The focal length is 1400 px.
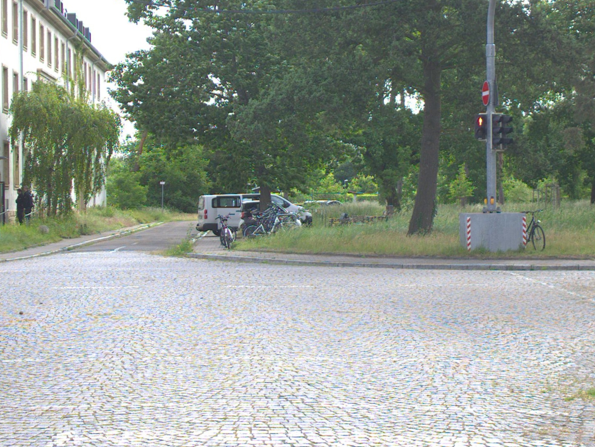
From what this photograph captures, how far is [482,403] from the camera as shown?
35.3ft

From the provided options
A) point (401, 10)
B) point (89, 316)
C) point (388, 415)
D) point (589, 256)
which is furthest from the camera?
point (401, 10)

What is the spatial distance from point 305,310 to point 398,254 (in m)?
15.8

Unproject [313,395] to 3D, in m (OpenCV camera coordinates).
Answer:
(0.12, 1.35, 11.15)

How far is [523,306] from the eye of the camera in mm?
19952

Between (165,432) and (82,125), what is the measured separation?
5539 centimetres

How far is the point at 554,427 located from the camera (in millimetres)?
9806

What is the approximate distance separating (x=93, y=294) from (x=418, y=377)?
37.0ft

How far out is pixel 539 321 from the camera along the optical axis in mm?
17758

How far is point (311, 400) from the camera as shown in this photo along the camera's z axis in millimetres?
10558

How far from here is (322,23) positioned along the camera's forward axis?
3967 cm

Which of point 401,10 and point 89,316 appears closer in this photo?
point 89,316

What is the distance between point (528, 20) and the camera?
36.5 metres

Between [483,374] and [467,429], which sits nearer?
[467,429]

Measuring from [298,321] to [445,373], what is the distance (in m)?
5.15

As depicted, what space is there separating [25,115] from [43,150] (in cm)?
304

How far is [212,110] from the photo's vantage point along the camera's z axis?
5341 cm

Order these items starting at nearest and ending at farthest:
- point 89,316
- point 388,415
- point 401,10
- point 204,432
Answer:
1. point 204,432
2. point 388,415
3. point 89,316
4. point 401,10

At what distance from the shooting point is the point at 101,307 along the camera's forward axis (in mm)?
19970

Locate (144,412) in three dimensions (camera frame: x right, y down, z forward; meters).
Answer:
(-1.10, 1.35, 10.10)

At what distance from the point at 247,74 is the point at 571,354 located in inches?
1535

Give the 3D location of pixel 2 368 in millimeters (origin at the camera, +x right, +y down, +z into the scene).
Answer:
(-2722, 1323, 12915)

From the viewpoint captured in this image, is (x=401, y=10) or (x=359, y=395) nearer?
(x=359, y=395)
